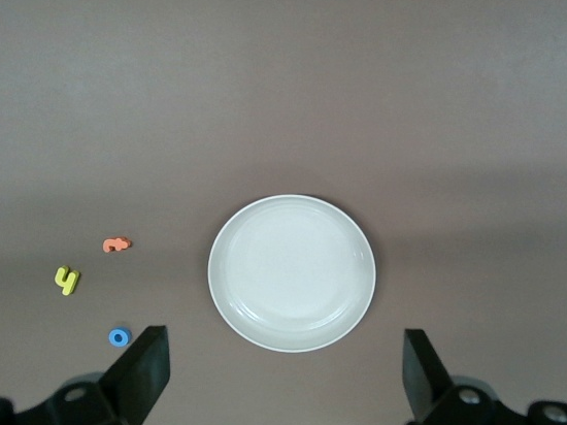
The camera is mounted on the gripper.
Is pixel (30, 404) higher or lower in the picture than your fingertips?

Pixel (30, 404) is lower in the picture.

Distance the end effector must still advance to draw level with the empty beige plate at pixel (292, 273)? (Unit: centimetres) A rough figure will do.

Around 32 centimetres forward.

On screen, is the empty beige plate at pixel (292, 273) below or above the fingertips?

In the photo, the empty beige plate at pixel (292, 273) is above the fingertips.

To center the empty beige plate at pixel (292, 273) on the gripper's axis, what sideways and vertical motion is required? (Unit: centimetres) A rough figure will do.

Move the gripper 2 centimetres left and 8 centimetres down.

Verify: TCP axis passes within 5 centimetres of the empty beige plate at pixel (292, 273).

nope

